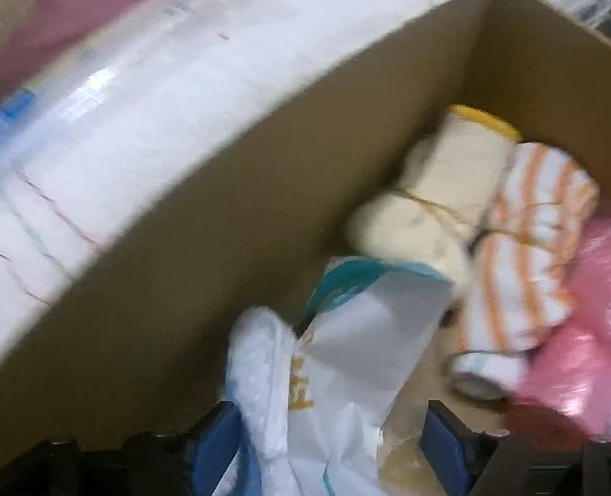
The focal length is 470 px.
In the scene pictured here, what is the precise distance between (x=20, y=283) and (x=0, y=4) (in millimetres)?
148

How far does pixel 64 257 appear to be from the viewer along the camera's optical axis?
0.607ft

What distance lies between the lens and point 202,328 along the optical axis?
19.5cm

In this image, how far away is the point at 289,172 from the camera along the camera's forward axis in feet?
0.601

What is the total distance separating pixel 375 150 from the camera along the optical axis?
232 millimetres

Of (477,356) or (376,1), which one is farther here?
(376,1)

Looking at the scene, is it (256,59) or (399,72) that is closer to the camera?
(399,72)

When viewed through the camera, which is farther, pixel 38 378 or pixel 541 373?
pixel 541 373

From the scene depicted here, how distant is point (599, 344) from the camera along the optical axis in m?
0.185

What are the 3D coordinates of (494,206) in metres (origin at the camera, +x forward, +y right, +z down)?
(0.231, 0.097, -0.023)

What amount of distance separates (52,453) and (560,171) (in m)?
0.264

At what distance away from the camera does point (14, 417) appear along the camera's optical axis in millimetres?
121

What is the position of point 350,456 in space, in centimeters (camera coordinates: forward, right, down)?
(17.6, 1.8, 8.3)

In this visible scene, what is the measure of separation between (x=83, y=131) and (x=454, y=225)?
195 millimetres

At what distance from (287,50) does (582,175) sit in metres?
0.177

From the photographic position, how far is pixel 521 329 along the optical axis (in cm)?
19.8

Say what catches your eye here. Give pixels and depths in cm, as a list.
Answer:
- orange-and-white striped towel roll [529, 258]: 21.1 cm
- open brown cardboard box [586, 56]: 19.1 cm

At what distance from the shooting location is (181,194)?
0.142 meters
